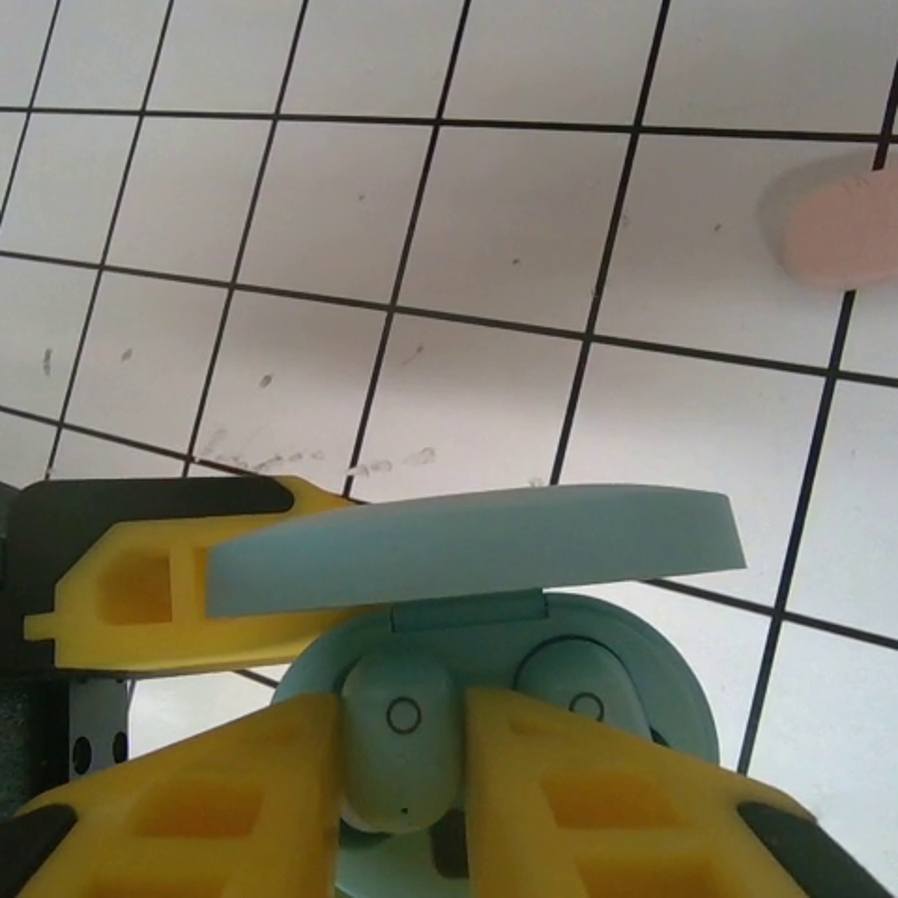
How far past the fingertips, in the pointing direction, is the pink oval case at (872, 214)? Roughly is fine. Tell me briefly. 9 inches or so.
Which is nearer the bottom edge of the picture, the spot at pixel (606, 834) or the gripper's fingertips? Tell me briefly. The spot at pixel (606, 834) is nearer the bottom of the picture than the gripper's fingertips.
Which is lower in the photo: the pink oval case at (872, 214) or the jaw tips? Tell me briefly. The jaw tips are lower in the photo.
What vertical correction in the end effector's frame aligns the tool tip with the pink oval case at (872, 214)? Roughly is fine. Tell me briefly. Move 1 inch up.
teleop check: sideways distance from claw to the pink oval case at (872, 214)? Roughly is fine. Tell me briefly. Probably 8 inches to the right.
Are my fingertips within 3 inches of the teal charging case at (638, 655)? yes
